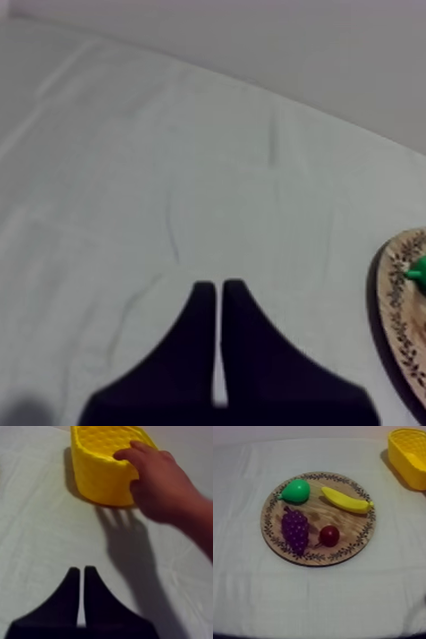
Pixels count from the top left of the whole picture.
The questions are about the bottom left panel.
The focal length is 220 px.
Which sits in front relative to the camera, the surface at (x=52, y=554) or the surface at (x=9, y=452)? the surface at (x=52, y=554)
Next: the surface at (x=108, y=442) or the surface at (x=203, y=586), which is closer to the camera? the surface at (x=203, y=586)
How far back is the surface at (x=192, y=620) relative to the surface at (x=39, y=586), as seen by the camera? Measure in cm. ~4.2 centimeters
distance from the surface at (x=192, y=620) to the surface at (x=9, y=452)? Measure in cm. ~49.0 centimeters
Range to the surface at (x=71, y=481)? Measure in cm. ~43.2 centimeters
